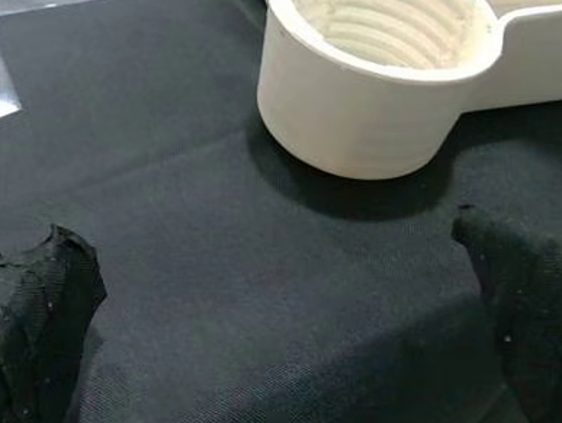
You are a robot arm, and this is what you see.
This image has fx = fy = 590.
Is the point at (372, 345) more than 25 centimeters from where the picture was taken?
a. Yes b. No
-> b
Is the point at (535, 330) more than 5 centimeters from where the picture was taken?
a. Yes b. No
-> a
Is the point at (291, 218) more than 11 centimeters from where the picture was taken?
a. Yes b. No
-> a
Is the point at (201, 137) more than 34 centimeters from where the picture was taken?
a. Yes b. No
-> b
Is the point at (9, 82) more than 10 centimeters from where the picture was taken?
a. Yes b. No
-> a
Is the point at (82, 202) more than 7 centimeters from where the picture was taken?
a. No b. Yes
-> b
